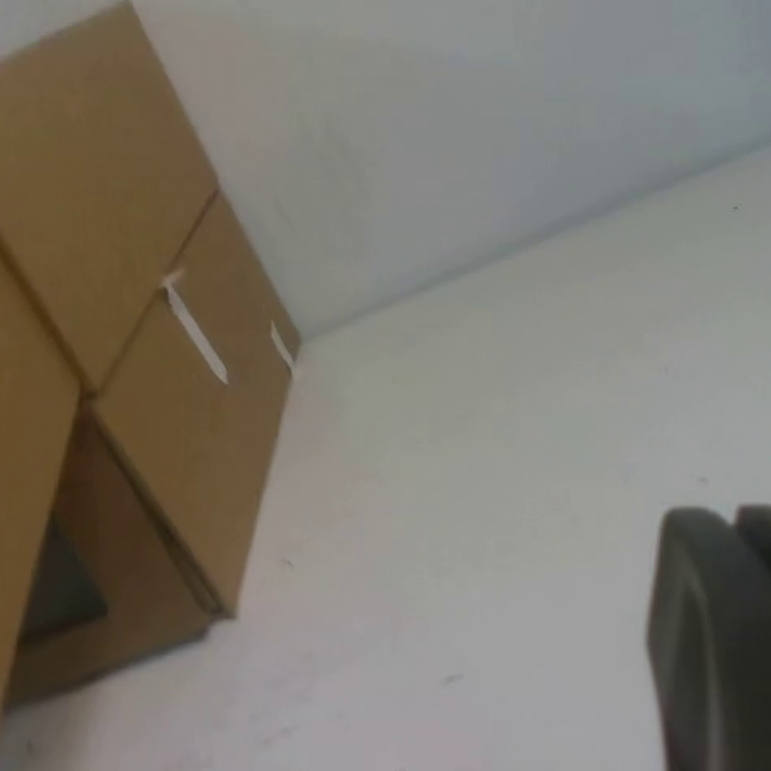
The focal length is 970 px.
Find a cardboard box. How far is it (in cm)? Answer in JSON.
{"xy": [58, 209], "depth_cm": 49.2}
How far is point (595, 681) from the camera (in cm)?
36.9
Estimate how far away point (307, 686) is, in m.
0.443
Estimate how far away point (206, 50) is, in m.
0.708
